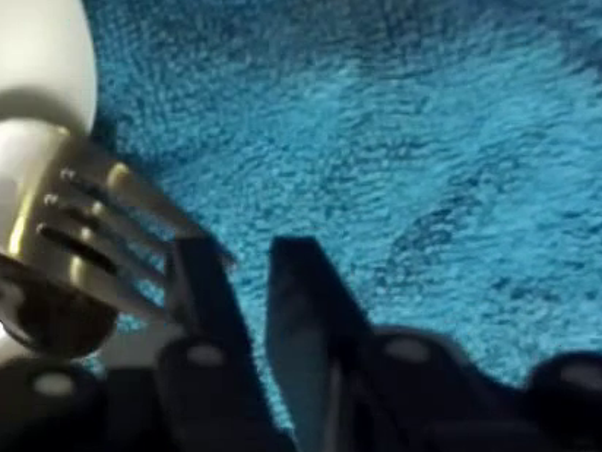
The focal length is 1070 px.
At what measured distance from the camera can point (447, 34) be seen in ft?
0.691

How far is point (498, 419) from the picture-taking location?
119 millimetres

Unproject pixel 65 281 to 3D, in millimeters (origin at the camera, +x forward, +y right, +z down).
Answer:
(208, -46, 11)

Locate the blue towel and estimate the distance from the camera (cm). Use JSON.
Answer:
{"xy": [352, 98], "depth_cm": 21.5}

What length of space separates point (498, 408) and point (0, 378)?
54 millimetres

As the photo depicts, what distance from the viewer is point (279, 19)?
0.693 ft

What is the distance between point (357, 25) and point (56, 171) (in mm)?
64

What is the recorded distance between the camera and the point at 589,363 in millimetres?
133

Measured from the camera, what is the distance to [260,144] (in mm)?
215

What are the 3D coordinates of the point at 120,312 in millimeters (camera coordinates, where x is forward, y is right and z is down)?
(216, -36, 18)

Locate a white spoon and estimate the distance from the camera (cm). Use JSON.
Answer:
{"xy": [21, 32], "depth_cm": 20.3}

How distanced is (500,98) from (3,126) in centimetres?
9.5

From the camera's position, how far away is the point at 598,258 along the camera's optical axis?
224mm

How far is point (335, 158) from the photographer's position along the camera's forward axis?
218mm

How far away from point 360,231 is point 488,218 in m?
0.024

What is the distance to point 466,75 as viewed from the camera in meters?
0.213

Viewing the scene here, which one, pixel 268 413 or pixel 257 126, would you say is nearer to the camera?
pixel 268 413

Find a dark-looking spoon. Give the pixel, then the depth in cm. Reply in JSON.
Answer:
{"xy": [48, 304], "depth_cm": 21.3}
